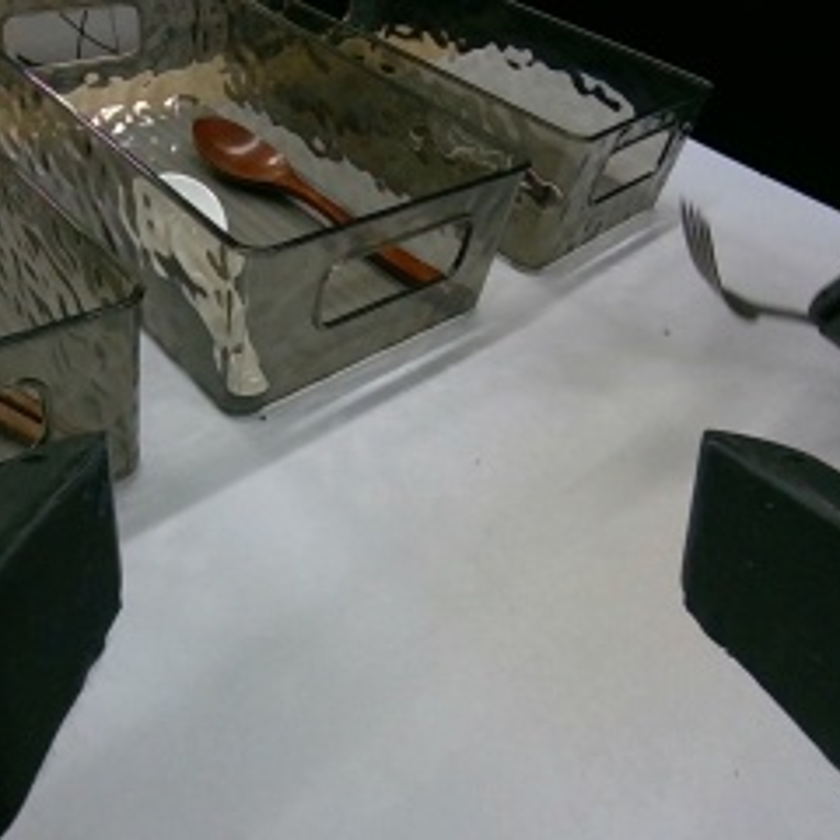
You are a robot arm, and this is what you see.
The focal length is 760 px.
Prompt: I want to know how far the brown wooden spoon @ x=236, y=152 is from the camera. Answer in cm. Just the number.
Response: 40.5

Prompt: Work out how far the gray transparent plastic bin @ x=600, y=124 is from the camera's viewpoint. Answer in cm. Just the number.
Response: 48.8

